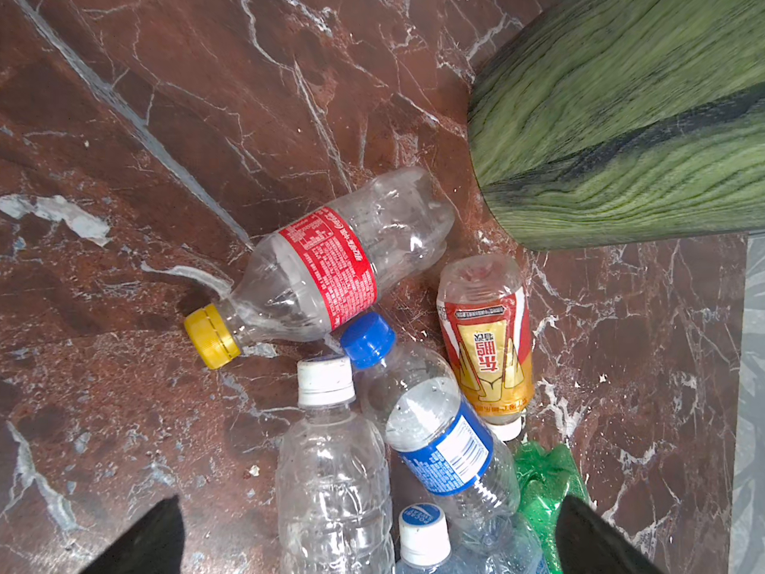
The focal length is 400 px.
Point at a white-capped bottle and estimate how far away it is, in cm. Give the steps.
Pixel: (333, 480)
Edge pixels: (277, 509), (390, 503)
Size in pixels = √((390 − 277)² + (509 − 503)²) = 113 px
Real size ≈ 5.8 cm
Depth = focal length × real size ÷ size in pixels = 400 × 5.8 ÷ 113 = 20.5 cm
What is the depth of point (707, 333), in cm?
60.0
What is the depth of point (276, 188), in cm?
25.1
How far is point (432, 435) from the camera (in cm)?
23.4
